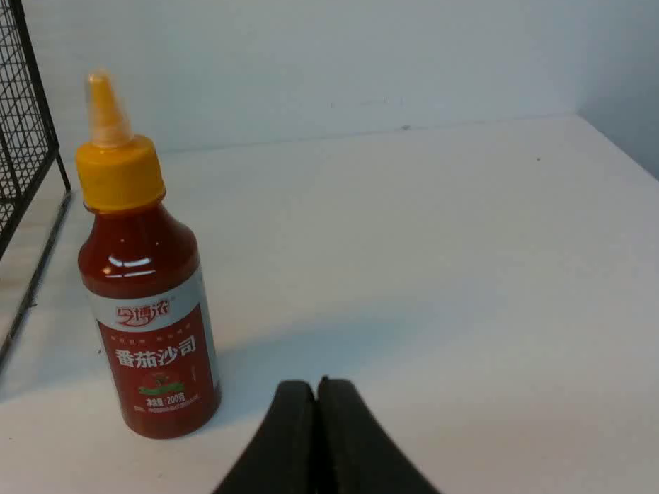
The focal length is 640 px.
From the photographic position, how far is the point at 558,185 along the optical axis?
20.36 inches

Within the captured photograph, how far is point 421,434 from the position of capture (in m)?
0.317

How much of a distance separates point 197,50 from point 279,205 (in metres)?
0.152

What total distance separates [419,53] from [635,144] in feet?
0.795

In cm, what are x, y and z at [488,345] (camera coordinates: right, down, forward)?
(9.0, 5.6, 36.9)

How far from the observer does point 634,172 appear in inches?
21.01

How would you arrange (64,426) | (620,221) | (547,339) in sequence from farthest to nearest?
1. (620,221)
2. (547,339)
3. (64,426)

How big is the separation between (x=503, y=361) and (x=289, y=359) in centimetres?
11.8

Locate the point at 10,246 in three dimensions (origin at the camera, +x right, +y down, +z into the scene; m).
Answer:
(-0.231, 0.000, 0.455)

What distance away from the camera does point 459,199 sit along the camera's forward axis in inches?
19.79

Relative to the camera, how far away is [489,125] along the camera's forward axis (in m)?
0.610

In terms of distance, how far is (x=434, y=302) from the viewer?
40.1cm

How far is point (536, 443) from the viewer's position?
12.31 inches

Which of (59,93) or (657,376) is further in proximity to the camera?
(59,93)

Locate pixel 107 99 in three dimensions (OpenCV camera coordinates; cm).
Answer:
(-8.7, -5.8, 25.0)

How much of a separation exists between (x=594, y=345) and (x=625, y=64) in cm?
33.5

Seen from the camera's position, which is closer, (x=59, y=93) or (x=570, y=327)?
(x=570, y=327)

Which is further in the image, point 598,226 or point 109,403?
point 598,226

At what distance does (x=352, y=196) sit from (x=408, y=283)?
0.117m

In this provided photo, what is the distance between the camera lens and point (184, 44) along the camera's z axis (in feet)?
1.731

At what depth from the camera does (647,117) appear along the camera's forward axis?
629 millimetres

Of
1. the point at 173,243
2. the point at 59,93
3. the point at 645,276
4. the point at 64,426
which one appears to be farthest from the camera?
the point at 59,93

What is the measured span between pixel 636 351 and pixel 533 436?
0.092 metres
